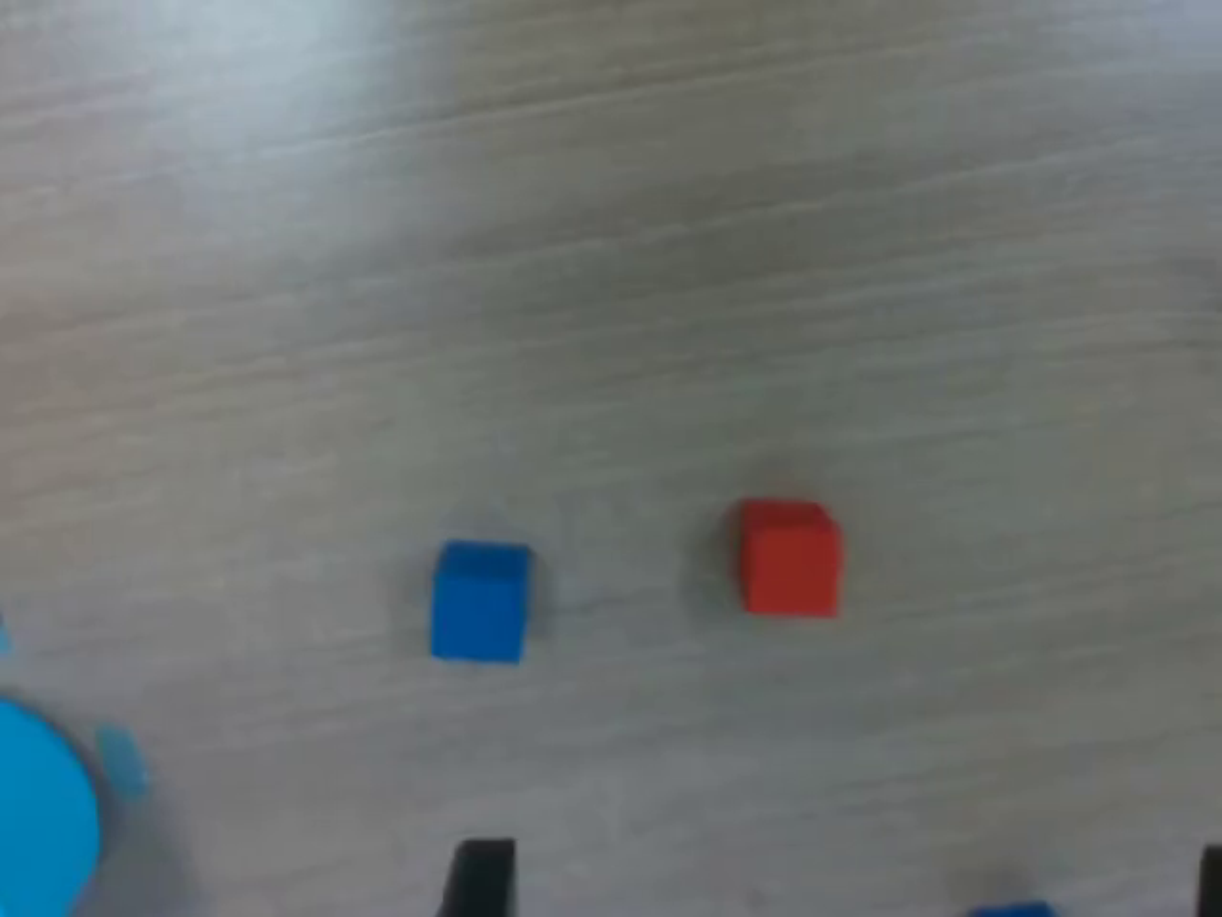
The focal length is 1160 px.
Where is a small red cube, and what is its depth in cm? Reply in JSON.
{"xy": [791, 558], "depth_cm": 31.9}
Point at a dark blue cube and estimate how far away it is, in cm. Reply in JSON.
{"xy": [482, 581], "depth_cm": 32.0}
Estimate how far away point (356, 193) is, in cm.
31.9
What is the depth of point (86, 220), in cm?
31.9
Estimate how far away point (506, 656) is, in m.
0.325
